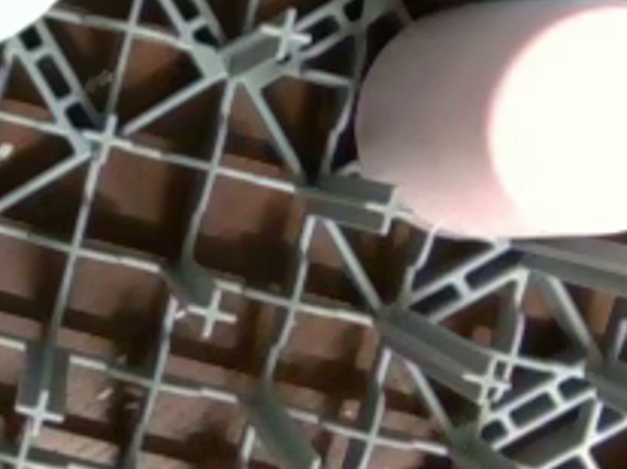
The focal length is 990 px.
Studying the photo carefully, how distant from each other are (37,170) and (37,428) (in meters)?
0.091

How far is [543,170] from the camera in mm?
266

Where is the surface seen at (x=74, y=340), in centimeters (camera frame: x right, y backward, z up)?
(-8.4, -34.1, -3.8)

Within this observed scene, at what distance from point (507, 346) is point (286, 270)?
0.077m

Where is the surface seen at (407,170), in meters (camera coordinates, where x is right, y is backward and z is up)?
(0.025, -0.310, 0.019)

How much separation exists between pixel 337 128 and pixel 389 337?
2.81 inches

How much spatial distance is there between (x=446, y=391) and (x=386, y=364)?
2.5 centimetres

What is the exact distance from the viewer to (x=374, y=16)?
34.1cm

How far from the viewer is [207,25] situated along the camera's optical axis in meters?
0.332

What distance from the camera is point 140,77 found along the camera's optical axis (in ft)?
1.090

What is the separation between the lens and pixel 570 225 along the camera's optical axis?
0.907 ft

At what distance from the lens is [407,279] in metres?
0.354

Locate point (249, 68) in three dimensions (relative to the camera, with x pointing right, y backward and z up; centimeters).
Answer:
(-2.2, -32.5, 5.4)

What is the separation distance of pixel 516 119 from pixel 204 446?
0.540 ft

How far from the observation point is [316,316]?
1.174 ft

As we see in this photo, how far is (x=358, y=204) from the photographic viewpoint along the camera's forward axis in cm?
33.2

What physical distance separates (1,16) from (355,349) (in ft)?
0.583

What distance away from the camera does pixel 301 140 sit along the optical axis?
34.9cm
